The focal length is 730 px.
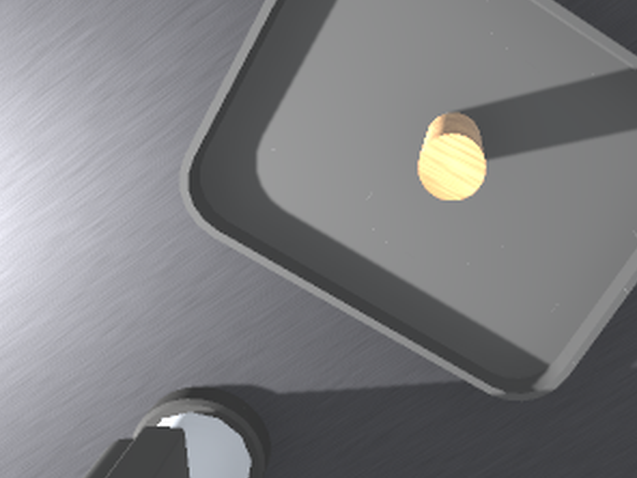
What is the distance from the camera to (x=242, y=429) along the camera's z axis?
1.630 ft

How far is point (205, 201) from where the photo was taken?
472mm

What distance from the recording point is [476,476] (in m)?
0.499

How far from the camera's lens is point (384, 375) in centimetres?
49.0
